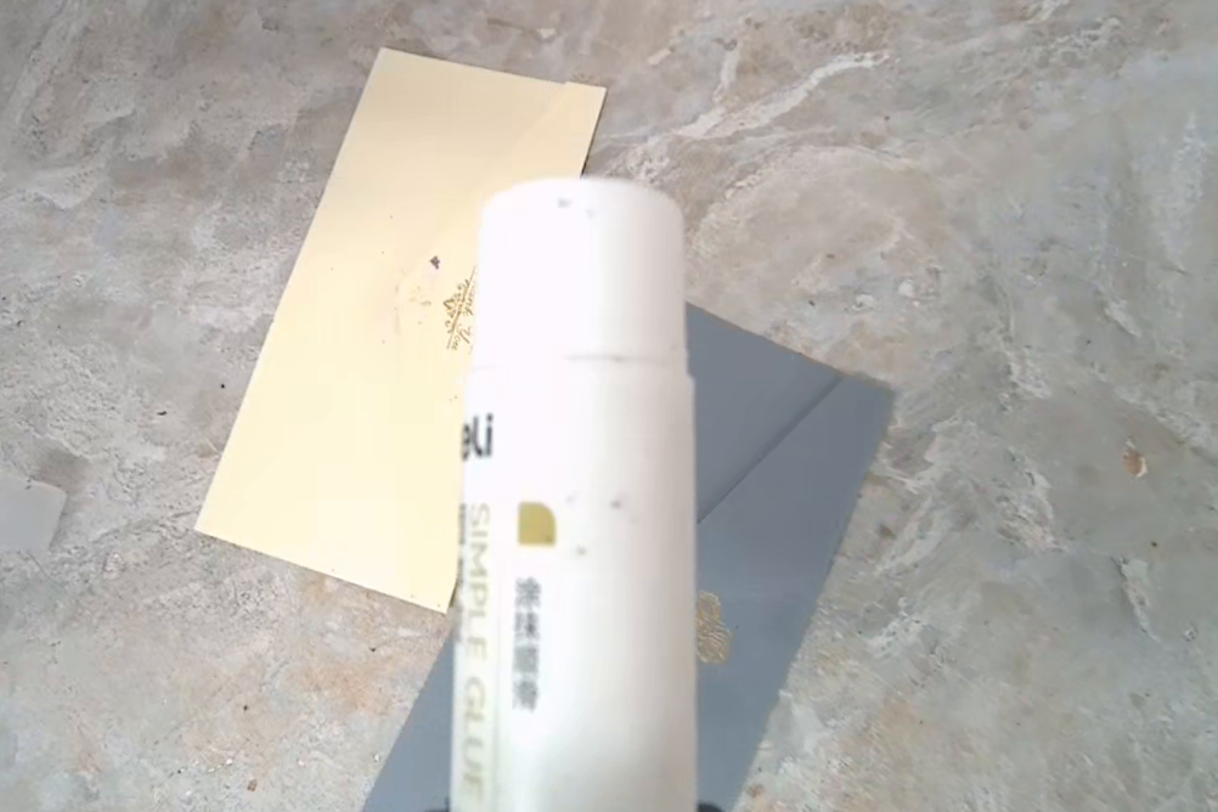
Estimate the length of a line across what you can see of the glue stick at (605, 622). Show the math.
Real size ≈ 2.3 cm
Edges: (458, 620), (695, 624)
Size in the image = √((695 - 458)² + (624 - 620)²) = 237 px
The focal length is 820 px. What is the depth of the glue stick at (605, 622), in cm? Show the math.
Distance from the camera = focal length × real size / size in the image = 820 × 2.3 / 237 = 8.0 cm
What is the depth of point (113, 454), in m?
0.345
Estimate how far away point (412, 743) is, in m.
0.288
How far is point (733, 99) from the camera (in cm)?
35.4
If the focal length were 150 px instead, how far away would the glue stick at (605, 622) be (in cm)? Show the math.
Distance from the camera = focal length × real size / size in the image = 150 × 2.3 / 237 = 1.5 cm
